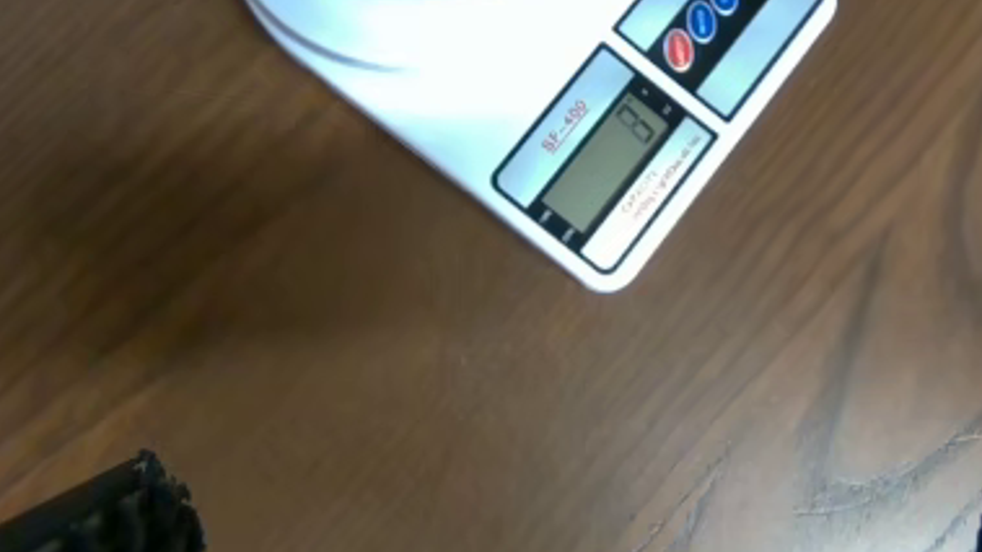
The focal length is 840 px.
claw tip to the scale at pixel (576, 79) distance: 9.1 inches
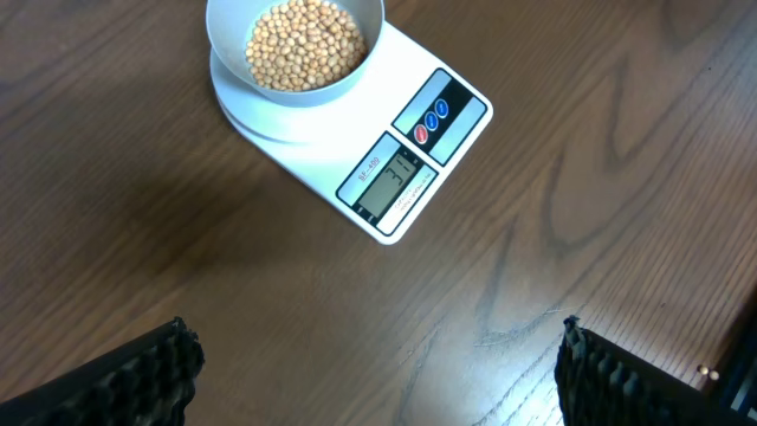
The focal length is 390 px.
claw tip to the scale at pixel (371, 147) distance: 9.1 inches
